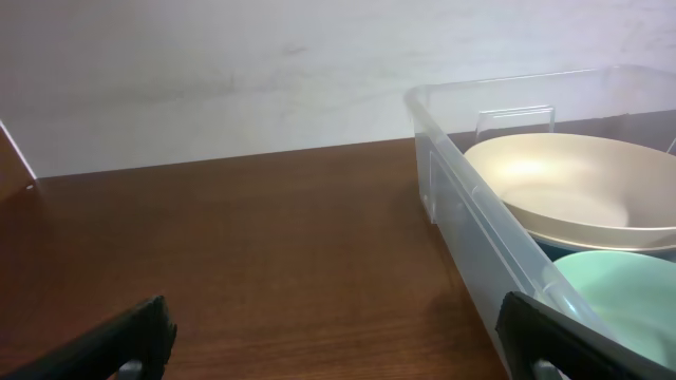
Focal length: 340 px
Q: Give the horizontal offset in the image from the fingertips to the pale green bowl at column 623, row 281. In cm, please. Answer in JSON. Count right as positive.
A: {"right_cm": 19.4}
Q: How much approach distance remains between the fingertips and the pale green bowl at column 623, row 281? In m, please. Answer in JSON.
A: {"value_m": 0.110}
